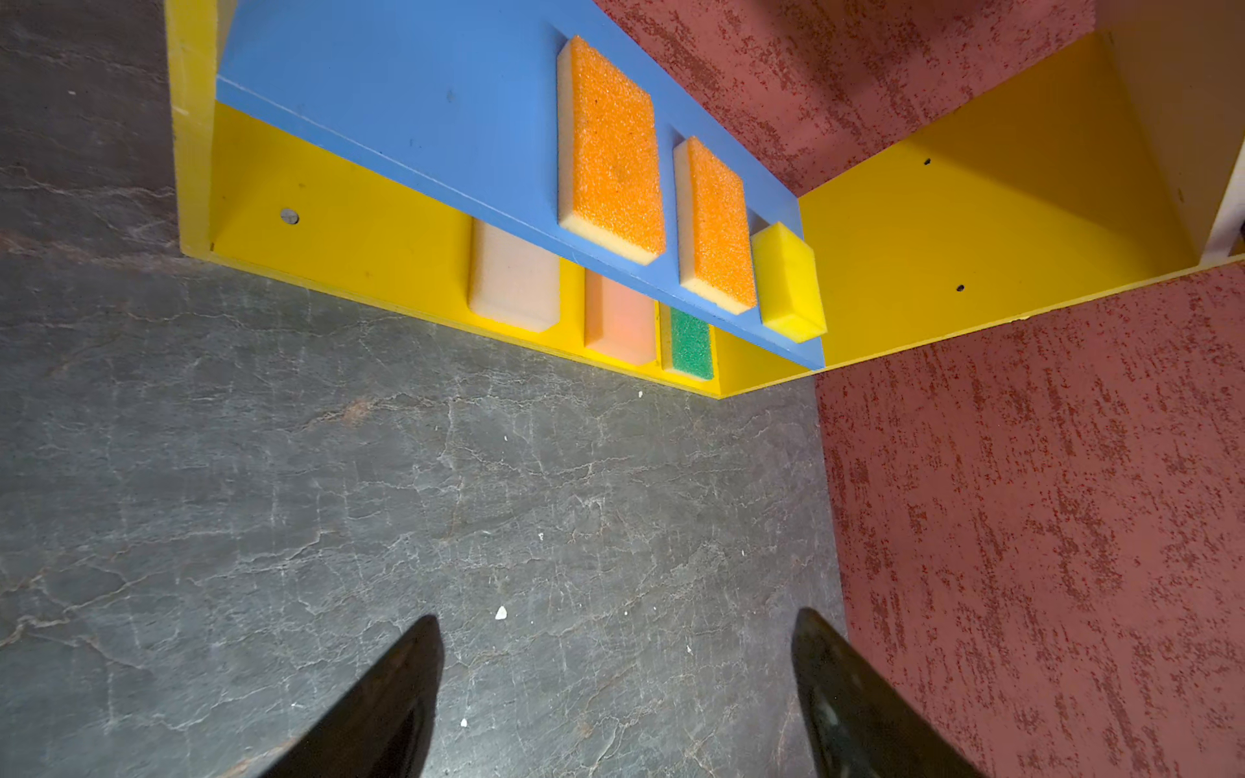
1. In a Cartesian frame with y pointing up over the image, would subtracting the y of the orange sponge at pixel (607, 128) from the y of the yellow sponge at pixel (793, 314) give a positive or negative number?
negative
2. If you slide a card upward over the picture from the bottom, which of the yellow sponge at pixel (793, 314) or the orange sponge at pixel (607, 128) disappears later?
the orange sponge
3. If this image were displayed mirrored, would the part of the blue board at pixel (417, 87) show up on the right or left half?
right
